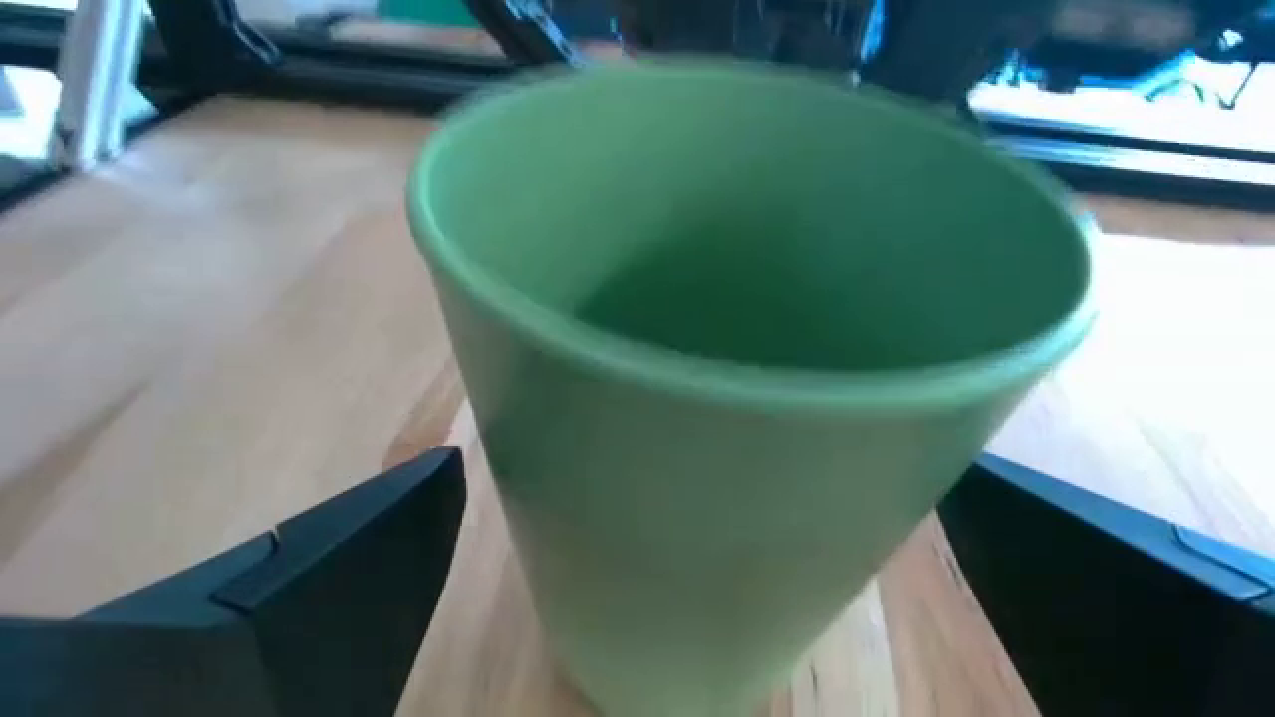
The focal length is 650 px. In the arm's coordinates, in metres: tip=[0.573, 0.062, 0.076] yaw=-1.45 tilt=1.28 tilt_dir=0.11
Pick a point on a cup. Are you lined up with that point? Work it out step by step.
Cup: pixel (738, 399)
Going straight down, the gripper lands at: (676, 686)
Offset right in the picture ≈ -0.005 m (measured in the arm's xy plane; from this camera angle, the point appears right of the landing spot)
Offset up in the picture ≈ -0.033 m (measured in the arm's xy plane; from this camera angle, the point appears above the landing spot)
Picture right, in the arm's axes = (cos(yaw), sin(yaw)) = (cos(-1.45), sin(-1.45)) = (0.121, -0.993)
Picture up, in the arm's axes = (-sin(yaw), cos(yaw)) = (0.993, 0.121)
Move = offset right · picture right + offset up · picture up = -0.005 · (0.121, -0.993) + (-0.033) · (0.993, 0.121) = (-0.033, 0.001) m
Target = tip + move = (0.573, 0.062) + (-0.033, 0.001) = (0.540, 0.063) m
Distance to move = √((-0.033)² + 0.001²) = 0.033 m
Lined up (within 0.02 m)? 0.033 ≥ 0.02, so no
